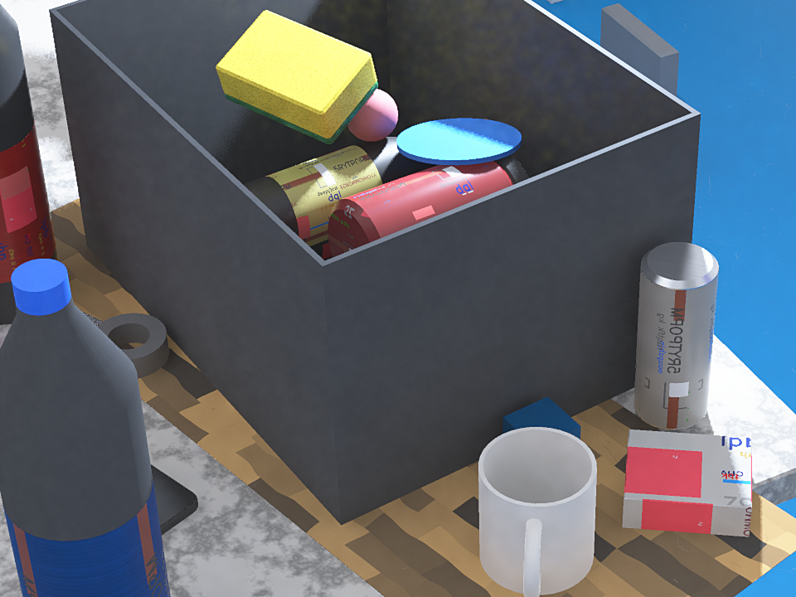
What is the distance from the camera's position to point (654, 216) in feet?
4.456

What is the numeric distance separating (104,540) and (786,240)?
6.455ft

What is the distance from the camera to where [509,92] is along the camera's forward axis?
1.531 m

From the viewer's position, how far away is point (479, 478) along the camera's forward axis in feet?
4.140

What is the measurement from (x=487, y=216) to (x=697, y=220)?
1.756 m

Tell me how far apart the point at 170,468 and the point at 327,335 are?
21.6 cm

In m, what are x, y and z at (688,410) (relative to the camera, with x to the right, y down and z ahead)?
(0.206, 0.080, 1.391)

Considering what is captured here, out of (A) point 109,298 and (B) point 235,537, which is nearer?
(B) point 235,537

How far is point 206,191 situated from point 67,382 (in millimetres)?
294

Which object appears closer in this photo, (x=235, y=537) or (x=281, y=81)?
(x=235, y=537)

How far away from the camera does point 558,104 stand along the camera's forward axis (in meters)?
1.475

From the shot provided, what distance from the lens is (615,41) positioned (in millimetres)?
3001

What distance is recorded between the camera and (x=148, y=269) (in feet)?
4.907

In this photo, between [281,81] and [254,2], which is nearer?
[281,81]

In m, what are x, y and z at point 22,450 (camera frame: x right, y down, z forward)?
(-0.206, 0.084, 1.078)

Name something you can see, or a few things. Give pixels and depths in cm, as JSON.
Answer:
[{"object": "mug", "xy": [536, 531], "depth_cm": 122.9}]

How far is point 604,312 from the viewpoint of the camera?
138.1 cm

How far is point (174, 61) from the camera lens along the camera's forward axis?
1.561m
